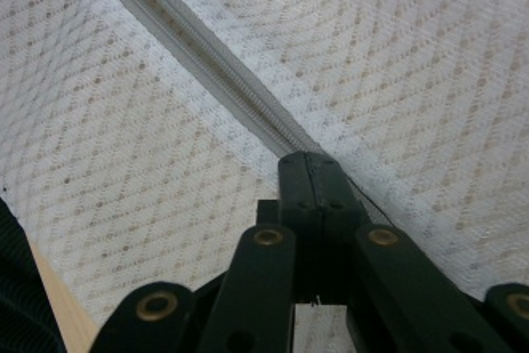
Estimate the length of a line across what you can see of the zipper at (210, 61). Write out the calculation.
True span: about 1.4 cm
Opposite edges: (195, 77), (225, 46)
Apparent span = sqrt((225 - 195)^2 + (77 - 46)^2) = 43 px
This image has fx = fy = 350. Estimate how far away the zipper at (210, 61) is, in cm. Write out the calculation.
Depth = focal length * true span / apparent span = 350 * 1.4 / 43 = 11.4 cm
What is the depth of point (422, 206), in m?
0.100
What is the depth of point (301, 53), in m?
0.112
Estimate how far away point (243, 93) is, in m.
0.106
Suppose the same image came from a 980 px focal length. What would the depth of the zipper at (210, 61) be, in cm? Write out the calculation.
Depth = focal length * true span / apparent span = 980 * 1.4 / 43 = 31.9 cm
